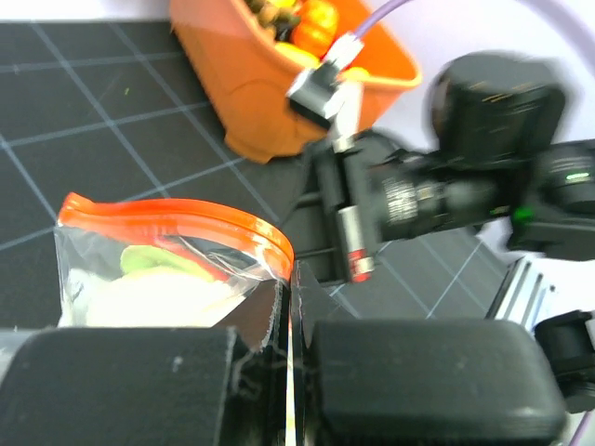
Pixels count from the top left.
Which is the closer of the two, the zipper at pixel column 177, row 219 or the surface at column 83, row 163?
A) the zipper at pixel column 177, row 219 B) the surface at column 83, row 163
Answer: A) the zipper at pixel column 177, row 219
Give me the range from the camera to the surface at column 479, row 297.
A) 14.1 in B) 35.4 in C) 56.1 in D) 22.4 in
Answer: D) 22.4 in
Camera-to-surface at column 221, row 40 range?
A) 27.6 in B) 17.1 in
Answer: B) 17.1 in
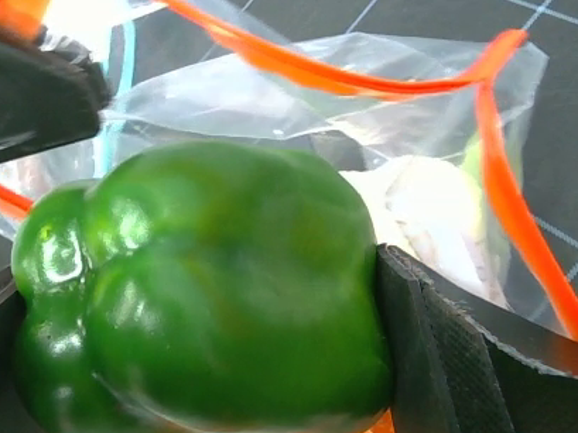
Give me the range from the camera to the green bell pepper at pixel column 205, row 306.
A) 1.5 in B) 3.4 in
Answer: B) 3.4 in
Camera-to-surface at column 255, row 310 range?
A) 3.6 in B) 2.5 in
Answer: A) 3.6 in
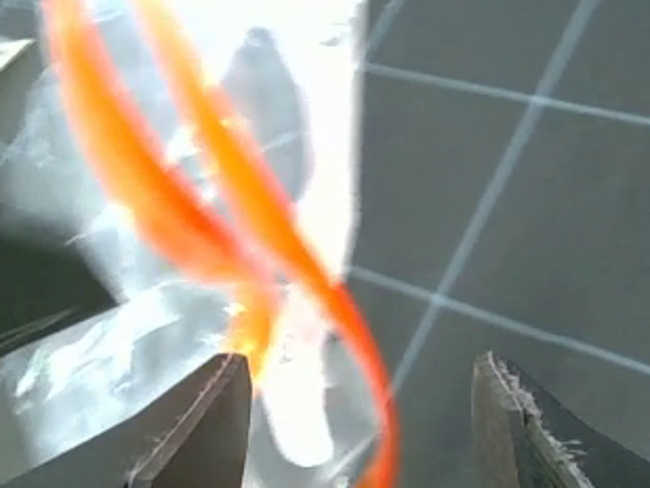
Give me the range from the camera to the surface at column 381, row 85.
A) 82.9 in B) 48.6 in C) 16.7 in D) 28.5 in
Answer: C) 16.7 in
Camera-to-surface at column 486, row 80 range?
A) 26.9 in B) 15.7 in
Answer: B) 15.7 in
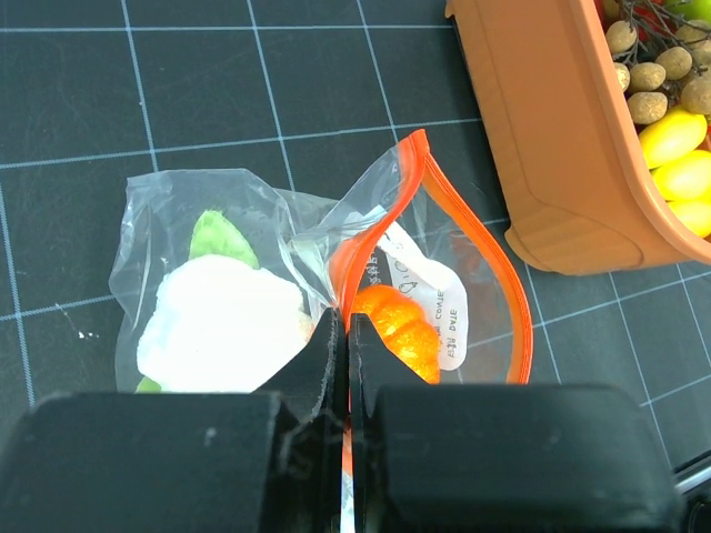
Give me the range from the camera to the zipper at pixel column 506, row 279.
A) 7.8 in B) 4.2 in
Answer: A) 7.8 in
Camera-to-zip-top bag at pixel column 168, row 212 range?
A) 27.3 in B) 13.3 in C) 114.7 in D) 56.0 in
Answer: B) 13.3 in
